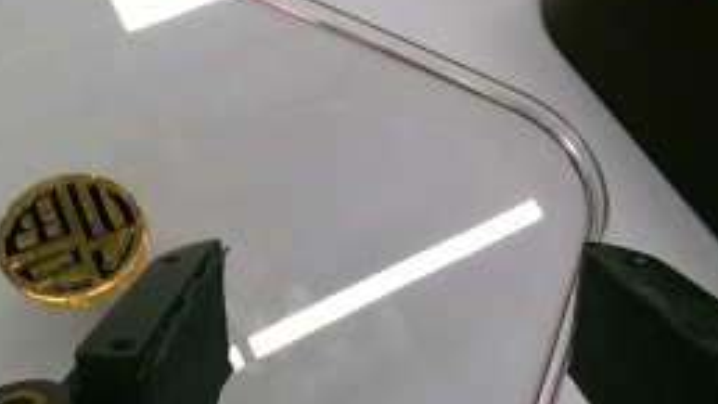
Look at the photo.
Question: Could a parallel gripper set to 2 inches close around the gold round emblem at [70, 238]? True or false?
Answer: true

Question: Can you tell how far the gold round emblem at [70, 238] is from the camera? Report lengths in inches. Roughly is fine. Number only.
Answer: 5

